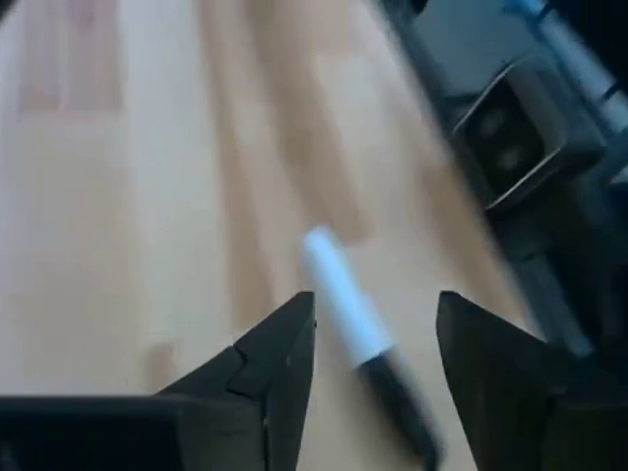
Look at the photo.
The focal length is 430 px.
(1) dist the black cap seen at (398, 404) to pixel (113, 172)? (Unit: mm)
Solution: ~133 mm
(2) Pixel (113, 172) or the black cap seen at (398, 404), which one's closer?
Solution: the black cap seen at (398, 404)
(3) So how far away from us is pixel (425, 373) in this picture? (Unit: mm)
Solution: ~146 mm
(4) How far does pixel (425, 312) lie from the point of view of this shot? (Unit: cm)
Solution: ~15.8 cm
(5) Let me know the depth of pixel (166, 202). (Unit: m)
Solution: ~0.161 m
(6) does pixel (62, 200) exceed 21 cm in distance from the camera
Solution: no
